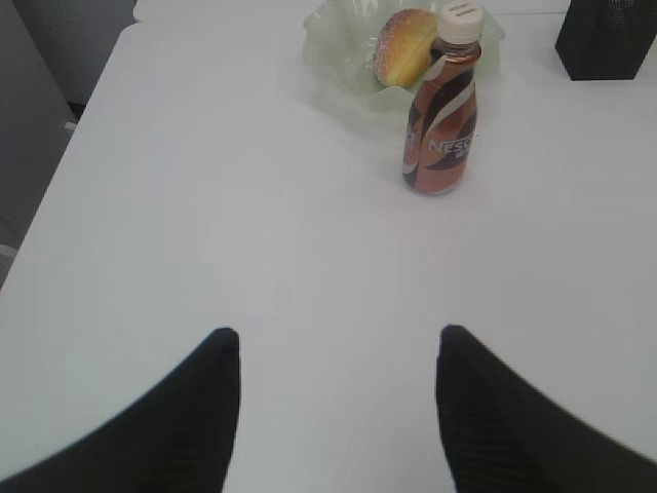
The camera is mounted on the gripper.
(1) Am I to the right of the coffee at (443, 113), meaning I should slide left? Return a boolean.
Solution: false
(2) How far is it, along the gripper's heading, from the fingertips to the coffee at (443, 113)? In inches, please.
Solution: about 12.2 inches
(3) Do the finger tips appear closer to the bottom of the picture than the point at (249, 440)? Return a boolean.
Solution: false
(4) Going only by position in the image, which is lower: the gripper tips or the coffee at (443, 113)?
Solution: the gripper tips
